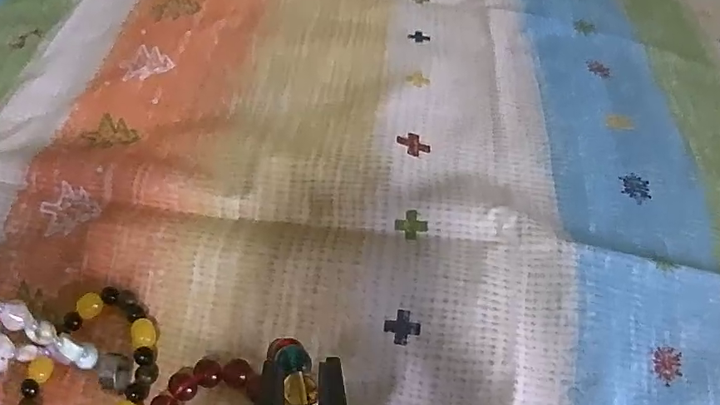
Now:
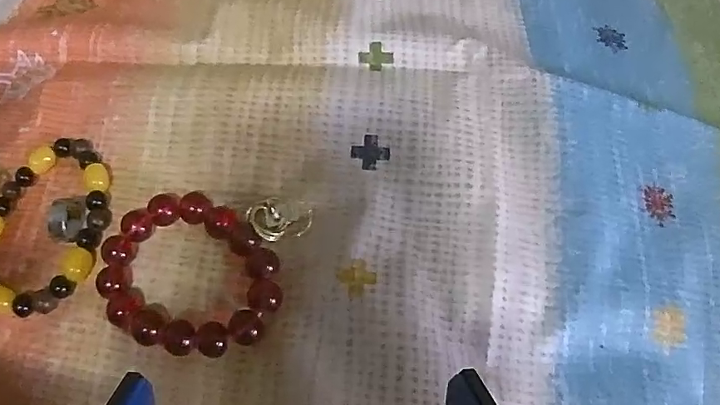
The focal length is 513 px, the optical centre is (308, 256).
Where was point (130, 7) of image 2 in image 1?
[174, 148]
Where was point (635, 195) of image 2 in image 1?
[646, 358]
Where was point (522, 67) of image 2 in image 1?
[550, 238]
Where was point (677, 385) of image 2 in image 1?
out of view
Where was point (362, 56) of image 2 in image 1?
[399, 224]
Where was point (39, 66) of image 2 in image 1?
[84, 201]
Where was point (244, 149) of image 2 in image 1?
[284, 318]
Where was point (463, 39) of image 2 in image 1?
[495, 207]
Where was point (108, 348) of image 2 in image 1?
out of view
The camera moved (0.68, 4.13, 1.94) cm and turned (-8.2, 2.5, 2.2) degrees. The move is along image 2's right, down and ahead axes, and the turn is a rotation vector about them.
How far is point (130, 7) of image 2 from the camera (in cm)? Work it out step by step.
In image 1: (174, 148)
Lens distortion: too large to triangulate
Depth by eye: about 25.6 cm
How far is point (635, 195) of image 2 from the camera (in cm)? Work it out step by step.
In image 1: (646, 358)
Lens distortion: too large to triangulate
Depth by eye: about 20.1 cm
